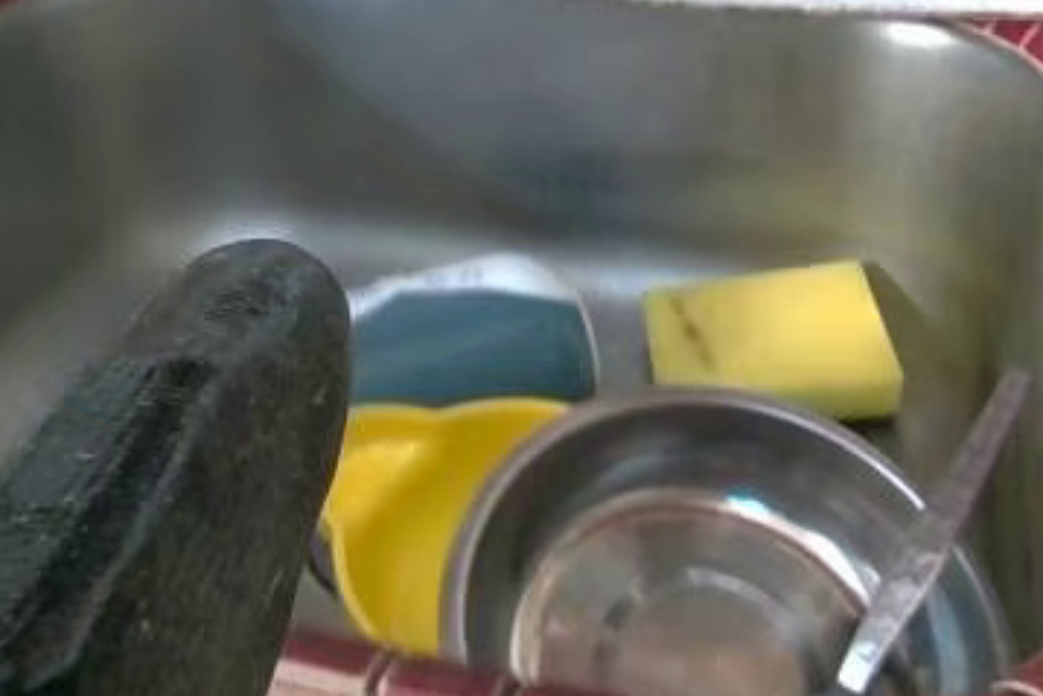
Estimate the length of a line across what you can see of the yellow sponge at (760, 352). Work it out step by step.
Physical size ≈ 9.1 cm
Edges: (653, 366), (893, 336)
Size in the image = √((893 - 653)² + (366 - 336)²) = 242 px
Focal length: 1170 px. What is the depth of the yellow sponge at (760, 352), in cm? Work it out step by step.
Distance = focal length × physical size / size in the image = 1170 × 9.1 / 242 = 44.0 cm
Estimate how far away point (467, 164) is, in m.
0.50
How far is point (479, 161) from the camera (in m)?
0.50
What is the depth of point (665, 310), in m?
0.47
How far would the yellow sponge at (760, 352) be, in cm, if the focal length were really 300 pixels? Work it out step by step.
Distance = focal length × physical size / size in the image = 300 × 9.1 / 242 = 11.3 cm
